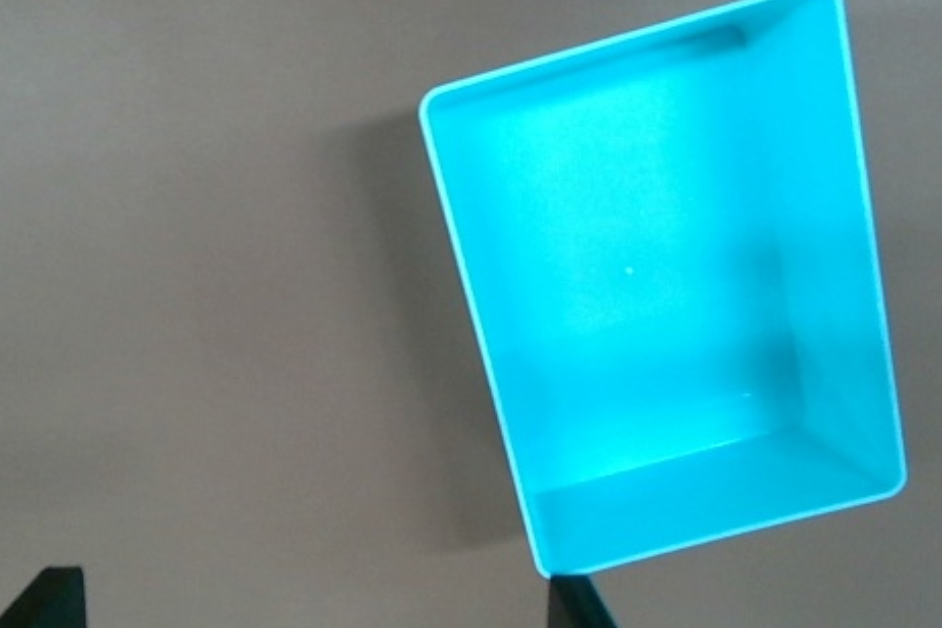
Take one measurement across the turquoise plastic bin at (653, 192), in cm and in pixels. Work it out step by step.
Actual span ≈ 25.4 cm
Edge pixels: (478, 332), (873, 233)
Span in the image = √((873 - 478)² + (332 - 233)²) = 407 px
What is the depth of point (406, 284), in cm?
56.9
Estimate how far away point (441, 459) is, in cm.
59.8
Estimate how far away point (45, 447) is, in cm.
59.5
